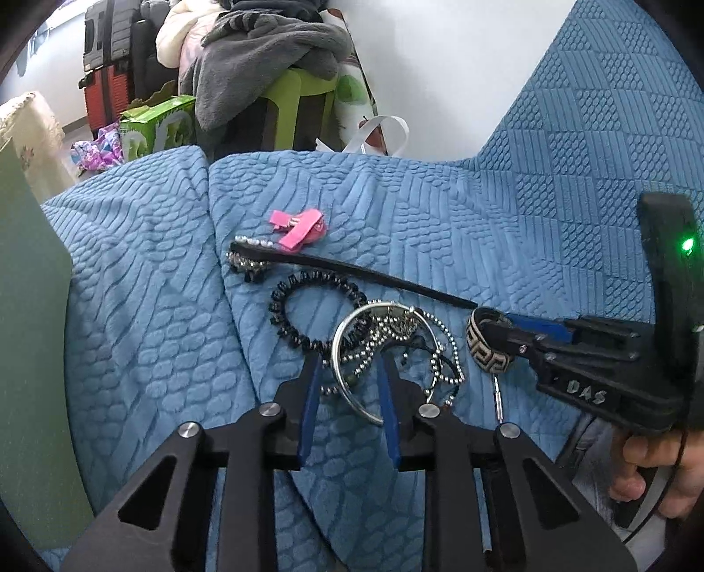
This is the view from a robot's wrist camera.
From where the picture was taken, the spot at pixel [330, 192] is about 21.6 cm away.
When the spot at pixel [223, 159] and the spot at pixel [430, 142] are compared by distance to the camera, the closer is the spot at pixel [223, 159].
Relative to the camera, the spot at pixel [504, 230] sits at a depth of 28.3 cm.
